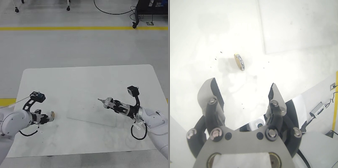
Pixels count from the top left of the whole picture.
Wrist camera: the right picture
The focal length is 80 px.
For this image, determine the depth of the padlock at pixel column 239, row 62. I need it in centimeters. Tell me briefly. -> The padlock at pixel column 239, row 62 is at a depth of 17.9 centimeters.
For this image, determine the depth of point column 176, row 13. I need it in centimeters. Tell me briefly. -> Point column 176, row 13 is at a depth of 13.8 centimeters.
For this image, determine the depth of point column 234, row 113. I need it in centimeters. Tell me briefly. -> Point column 234, row 113 is at a depth of 25.6 centimeters.
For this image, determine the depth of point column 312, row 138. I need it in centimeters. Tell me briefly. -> Point column 312, row 138 is at a depth of 40.8 centimeters.
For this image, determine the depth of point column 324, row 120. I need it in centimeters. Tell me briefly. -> Point column 324, row 120 is at a depth of 154.5 centimeters.
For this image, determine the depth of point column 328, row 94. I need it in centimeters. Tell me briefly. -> Point column 328, row 94 is at a depth of 138.3 centimeters.
